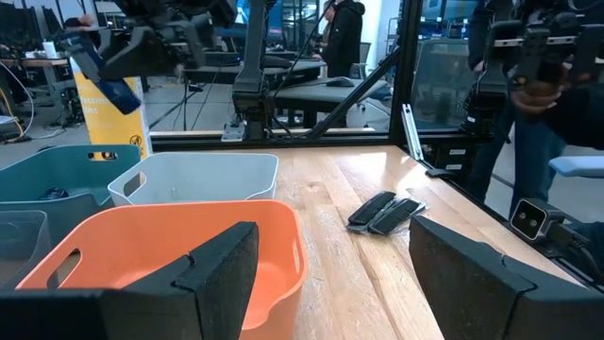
To get my fingers lined up with the grey bin at (175, 178), which way and how far do I move sideways (cm)?
Answer:
Left: 21.6 centimeters.
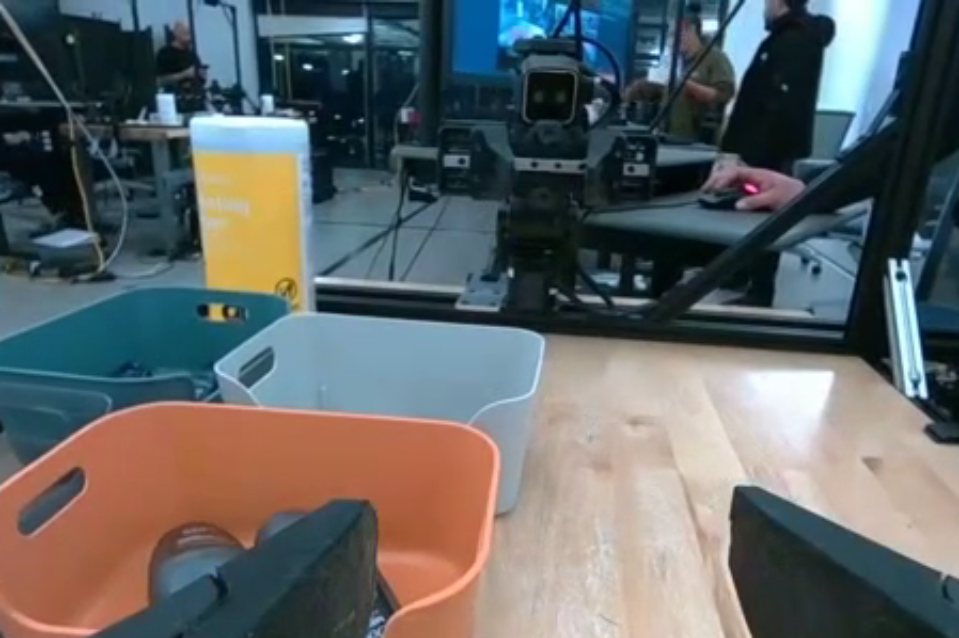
To get my fingers lined up with the orange bin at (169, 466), which way and how far do I move sideways (cm)?
Answer:
Left: 17.5 centimeters.
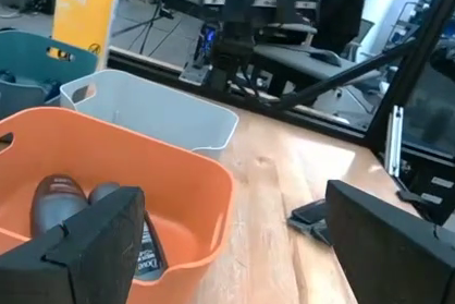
To get my fingers lined up with the orange bin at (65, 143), which way and how far do I move sideways (cm)?
Answer:
Left: 14.4 centimeters.
